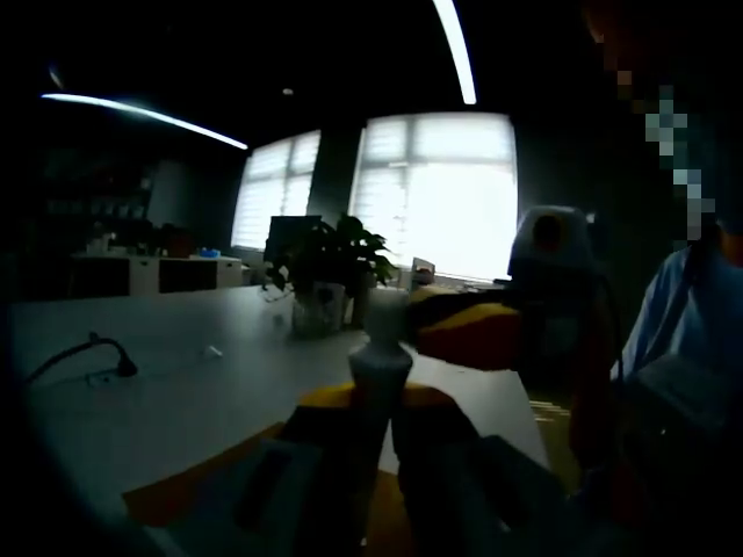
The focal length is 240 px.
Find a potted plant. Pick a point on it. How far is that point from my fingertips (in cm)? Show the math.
Where the fingertips would meet: at (374, 370), depth ≈ 12.4 cm
Potted plant: at (331, 267), depth ≈ 76.8 cm
Ahead = object depth - fingertip depth = 76.8 - 12.4 = 64.4 cm
Right of the fingertips ≈ -14.9 cm
Down from the fingertips ≈ -7.9 cm
Total distance = sqrt(ahead^2 + right^2 + down^2) = sqrt(64.4^2 + (-14.9)^2 + (-7.9)^2) = 66.6 cm
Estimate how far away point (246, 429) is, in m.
0.22
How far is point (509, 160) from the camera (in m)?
1.99
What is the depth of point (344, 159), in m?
2.67
